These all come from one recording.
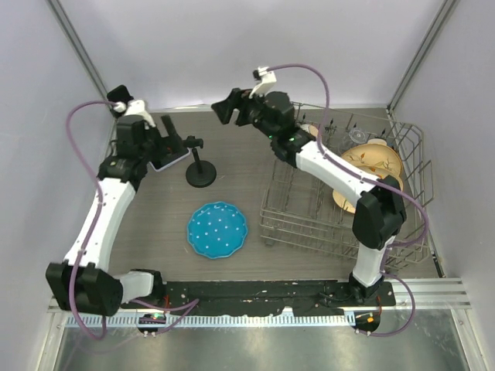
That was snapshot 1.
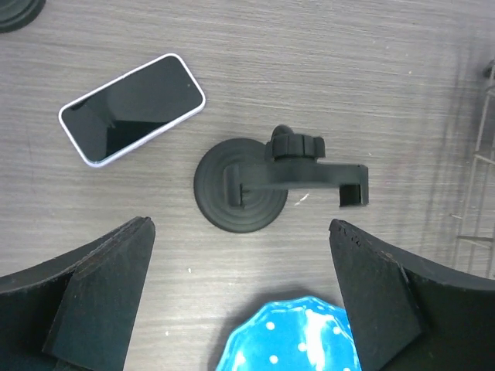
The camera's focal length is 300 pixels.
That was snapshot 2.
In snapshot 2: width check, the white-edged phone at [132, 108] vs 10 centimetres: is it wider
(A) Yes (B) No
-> (B)
